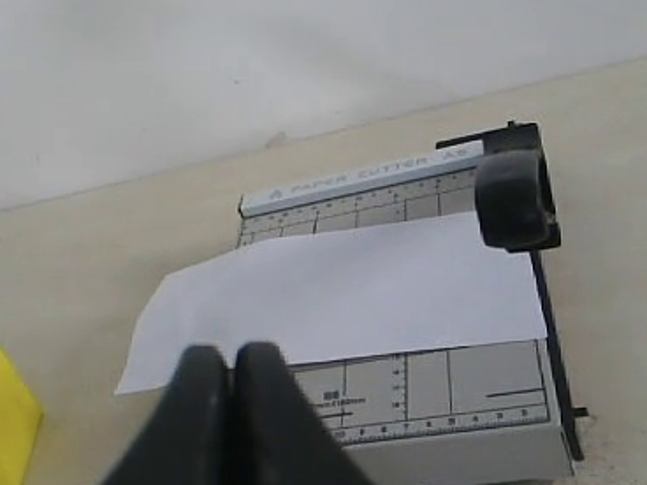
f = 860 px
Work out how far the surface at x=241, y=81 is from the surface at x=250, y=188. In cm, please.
9.0 centimetres.

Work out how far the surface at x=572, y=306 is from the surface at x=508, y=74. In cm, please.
25.5 centimetres.

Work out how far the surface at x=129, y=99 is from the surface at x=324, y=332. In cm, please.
35.7 centimetres.

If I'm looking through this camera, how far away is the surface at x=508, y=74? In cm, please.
67.2 centimetres.

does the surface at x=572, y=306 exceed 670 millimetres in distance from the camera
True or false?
False.

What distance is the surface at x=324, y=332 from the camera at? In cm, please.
45.4 centimetres.

